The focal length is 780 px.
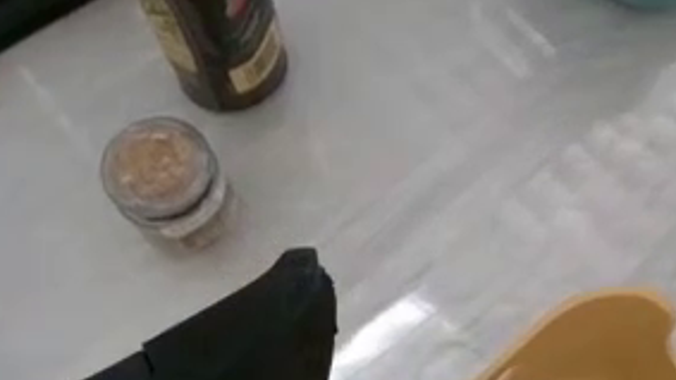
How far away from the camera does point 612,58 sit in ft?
1.20

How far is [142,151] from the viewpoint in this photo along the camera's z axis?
30.3 centimetres

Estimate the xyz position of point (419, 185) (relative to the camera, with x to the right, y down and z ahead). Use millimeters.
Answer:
(37, -2, 349)

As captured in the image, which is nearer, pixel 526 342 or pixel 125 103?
pixel 526 342

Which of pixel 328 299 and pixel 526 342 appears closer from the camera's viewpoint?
pixel 328 299

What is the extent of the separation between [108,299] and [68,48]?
12.3 cm

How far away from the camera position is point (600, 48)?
14.48 inches

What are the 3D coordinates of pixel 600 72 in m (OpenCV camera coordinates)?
(0.129, -0.057, 0.363)

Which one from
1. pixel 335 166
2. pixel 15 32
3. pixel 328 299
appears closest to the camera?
pixel 328 299

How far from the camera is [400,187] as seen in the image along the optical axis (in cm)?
35.0

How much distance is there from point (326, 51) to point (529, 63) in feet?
0.32

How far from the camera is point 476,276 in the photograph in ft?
1.09

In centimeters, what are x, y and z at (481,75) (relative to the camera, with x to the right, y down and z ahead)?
(6.9, -5.5, 36.7)

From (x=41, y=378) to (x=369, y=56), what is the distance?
19.3 centimetres

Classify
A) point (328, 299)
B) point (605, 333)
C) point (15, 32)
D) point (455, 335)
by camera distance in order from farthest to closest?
point (15, 32) > point (455, 335) > point (605, 333) > point (328, 299)

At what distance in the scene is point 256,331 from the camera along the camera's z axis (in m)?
0.08

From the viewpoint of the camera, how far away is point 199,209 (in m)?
0.31

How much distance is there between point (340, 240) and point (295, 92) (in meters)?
0.08

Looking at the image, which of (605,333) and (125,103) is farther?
(125,103)

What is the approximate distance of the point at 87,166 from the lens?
1.198ft

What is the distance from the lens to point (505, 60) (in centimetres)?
36.9

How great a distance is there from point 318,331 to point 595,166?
27.6cm

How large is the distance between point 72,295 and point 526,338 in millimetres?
195
